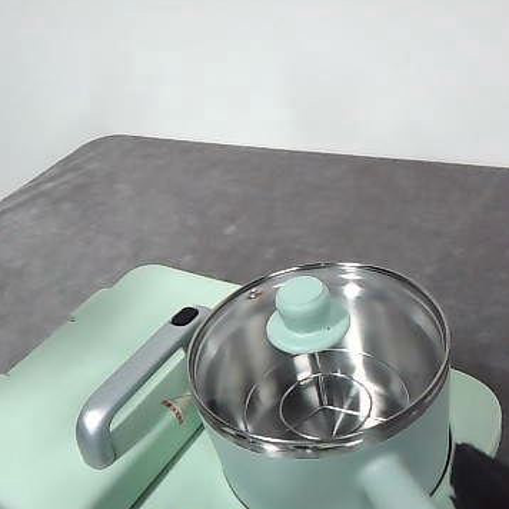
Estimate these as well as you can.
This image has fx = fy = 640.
how far in front of the tool tip is the steamer near (319,401), along the approach
Write numbers in words.
twenty-six centimetres
Left or right: which way must the jaws travel to line up with the steamer near (319,401)?
right
